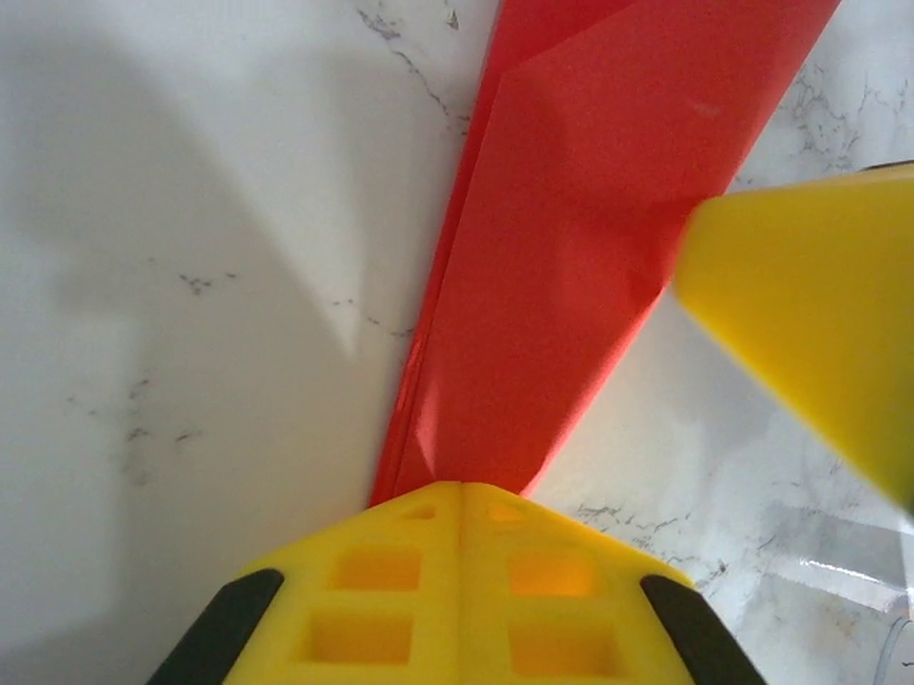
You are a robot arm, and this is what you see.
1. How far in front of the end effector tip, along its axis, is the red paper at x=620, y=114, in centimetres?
4 centimetres.
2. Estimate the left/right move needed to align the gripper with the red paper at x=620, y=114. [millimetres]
Right: 29 millimetres.
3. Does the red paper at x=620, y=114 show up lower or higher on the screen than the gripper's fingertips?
Higher.
